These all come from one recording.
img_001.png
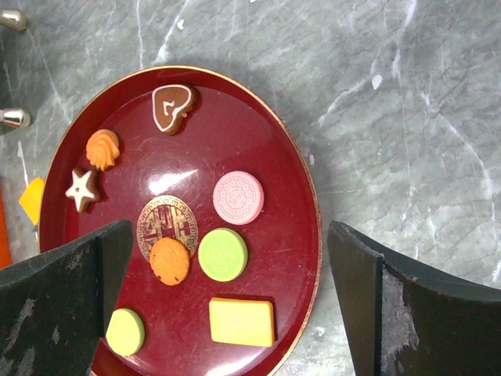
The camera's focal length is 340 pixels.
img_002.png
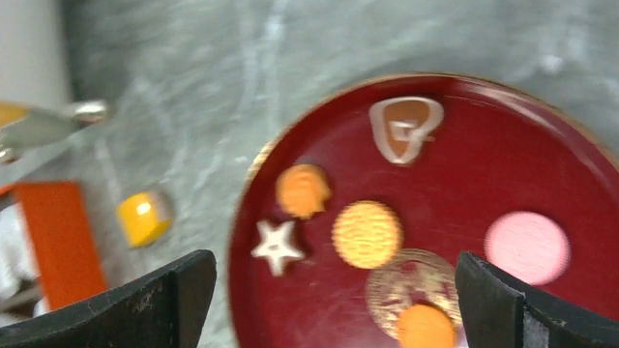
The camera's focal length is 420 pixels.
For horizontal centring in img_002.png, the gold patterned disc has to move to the left.
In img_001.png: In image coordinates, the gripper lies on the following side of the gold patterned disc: right.
